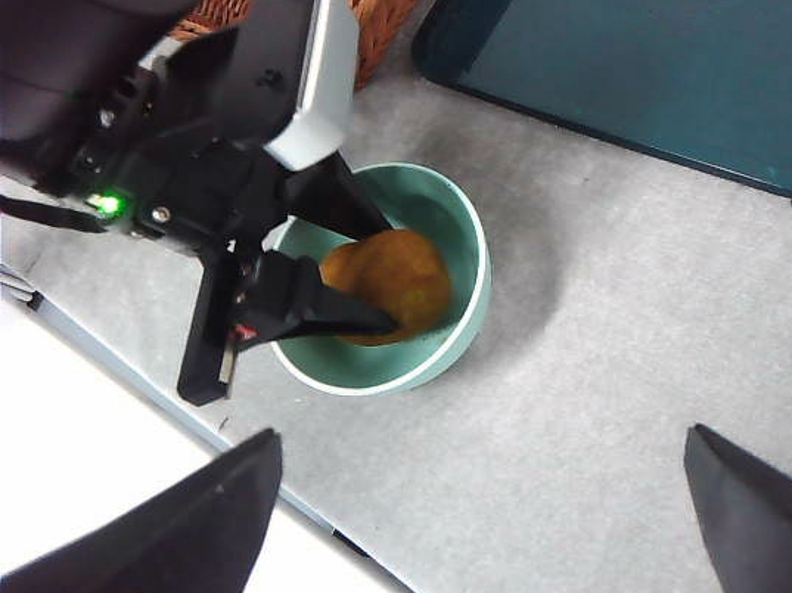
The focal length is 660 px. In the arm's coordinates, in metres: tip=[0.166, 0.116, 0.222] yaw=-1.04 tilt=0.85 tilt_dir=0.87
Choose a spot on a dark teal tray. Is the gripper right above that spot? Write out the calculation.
Dark teal tray: pixel (695, 42)
Where the gripper would land: (644, 529)
Gap right in the picture ≈ 0.052 m
Gap up in the picture ≈ 0.249 m
Picture right, in the arm's axes = (cos(yaw), sin(yaw)) = (cos(-1.04), sin(-1.04)) = (0.506, -0.862)
Picture up, in the arm's axes = (-sin(yaw), cos(yaw)) = (0.862, 0.506)
Move = gap right × picture right + gap up × picture up = 0.052 × (0.506, -0.862) + 0.249 × (0.862, 0.506) = (0.241, 0.081) m
Target = tip + move = (0.166, 0.116) + (0.241, 0.081) = (0.407, 0.197) m
Distance to move = √(0.241² + 0.081²) = 0.254 m
Lined up (within 0.02 m)? 0.254 ≥ 0.02, so no
